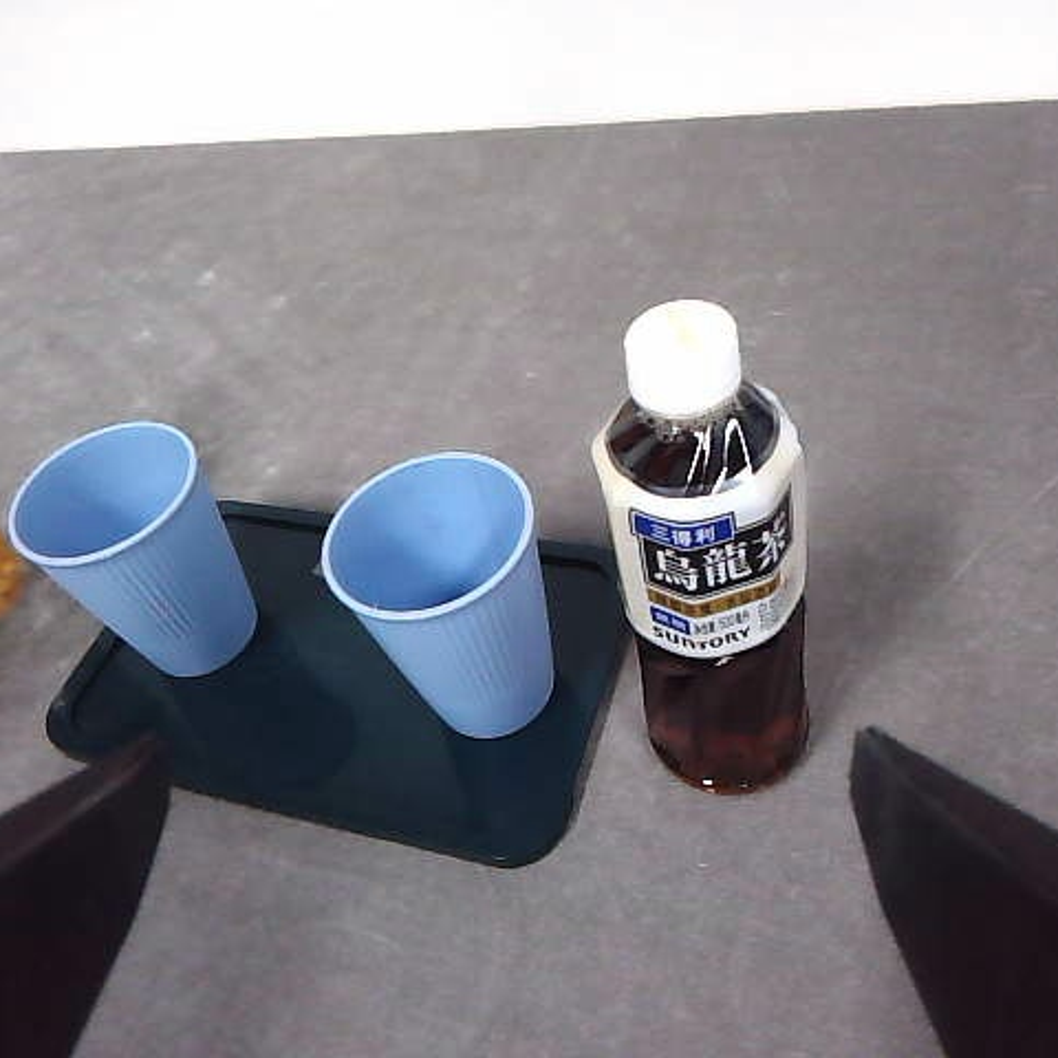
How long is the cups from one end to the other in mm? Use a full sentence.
Measured end to end, the cups is approximately 121 millimeters.
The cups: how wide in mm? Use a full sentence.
The true width of the cups is 76 millimeters.
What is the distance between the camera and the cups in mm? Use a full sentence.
The range from the camera to the cups is 406 millimeters.
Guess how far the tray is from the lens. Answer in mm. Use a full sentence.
The tray is at a depth of 434 millimeters.
